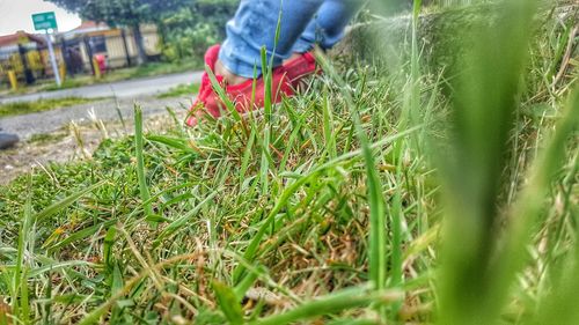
Camera-to-pixel (449,169) range? In centimetres, please. Format: JSON
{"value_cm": 73.5}

Depth reading at the red shoe near (246,88)? In centimetres, please. Format: JSON
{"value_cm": 131.0}

Give the depth of pixel (483,58) relative to the camera. In centimetres, please. Format: JSON
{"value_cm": 72.7}

Hey, which is nearer the camera, pixel (290,35) or pixel (126,270)? Format: JSON
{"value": "pixel (126,270)"}

Tell me how far it is between pixel (290,35) and the red shoe near (246,88). In centimetres, please. Format: JSON
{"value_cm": 11.9}

